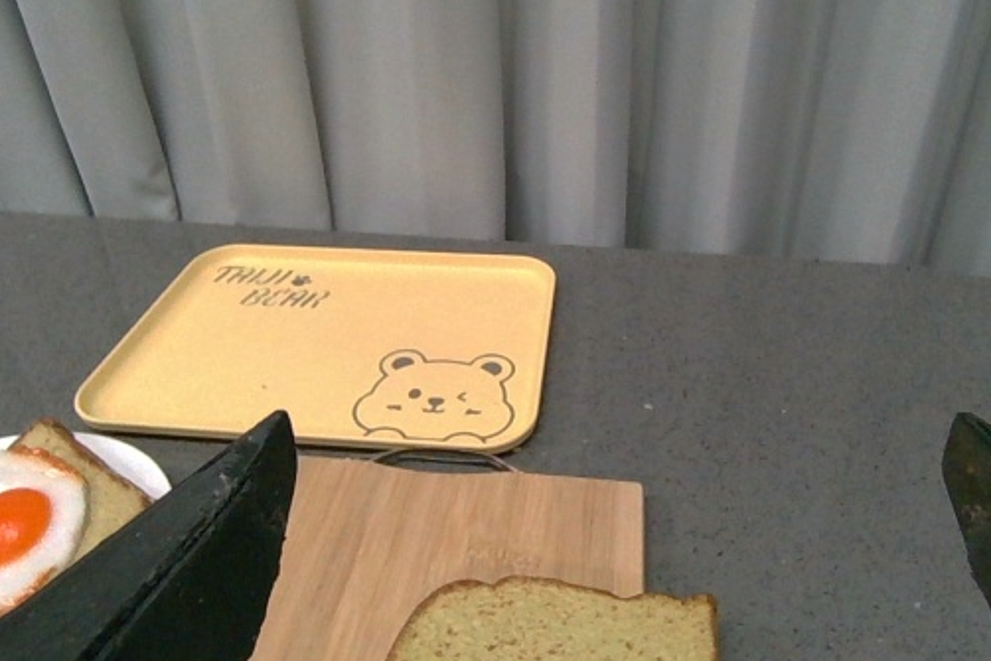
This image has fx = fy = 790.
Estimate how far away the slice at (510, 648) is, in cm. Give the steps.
Actual span ≈ 14.4 cm
Opposite edges: (393, 648), (715, 648)
Span in pixels = 715 - 393 = 322 px
Depth = focal length × actual span / span in pixels = 790 × 14.4 / 322 = 35.3 cm
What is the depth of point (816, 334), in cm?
60.4
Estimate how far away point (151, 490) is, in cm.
42.4
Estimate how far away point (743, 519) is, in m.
0.448
